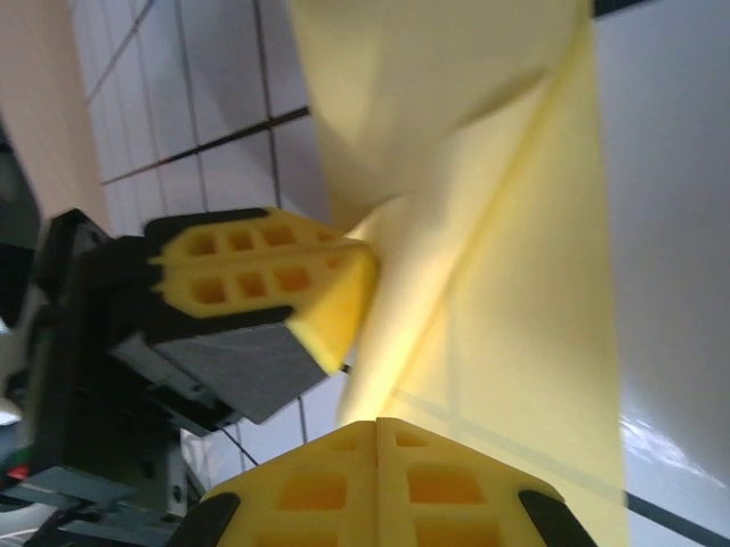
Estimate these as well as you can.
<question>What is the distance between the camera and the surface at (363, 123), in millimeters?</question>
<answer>roughly 144 mm</answer>
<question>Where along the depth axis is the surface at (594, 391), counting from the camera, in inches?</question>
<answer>roughly 3.8 in</answer>
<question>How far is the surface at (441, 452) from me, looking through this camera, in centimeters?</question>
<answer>roughly 7.4 cm</answer>
